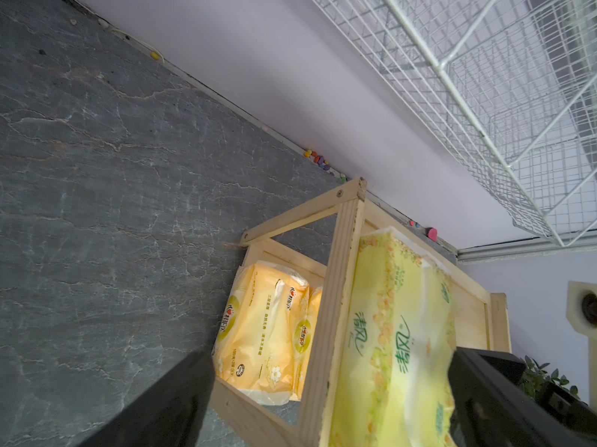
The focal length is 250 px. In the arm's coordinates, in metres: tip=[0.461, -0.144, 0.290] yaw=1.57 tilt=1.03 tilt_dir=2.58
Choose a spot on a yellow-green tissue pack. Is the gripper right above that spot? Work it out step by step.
Yellow-green tissue pack: pixel (394, 398)
Spot straight below the gripper: (170, 333)
Offset right in the picture ≈ 0.072 m
Offset up in the picture ≈ -0.026 m
Picture right, in the arm's axes = (cos(yaw), sin(yaw)) = (cos(1.57), sin(1.57)) = (0.001, 1.000)
Picture up, in the arm's axes = (-sin(yaw), cos(yaw)) = (-1.000, 0.001)
Move = offset right × picture right + offset up × picture up = 0.072 × (0.001, 1.000) + (-0.026) × (-1.000, 0.001) = (0.026, 0.072) m
Goal = tip + move = (0.461, -0.144) + (0.026, 0.072) = (0.487, -0.072) m
Length of the move = √(0.026² + 0.072²) = 0.077 m
Lined up (within 0.02 m)? 0.077 ≥ 0.02, so no
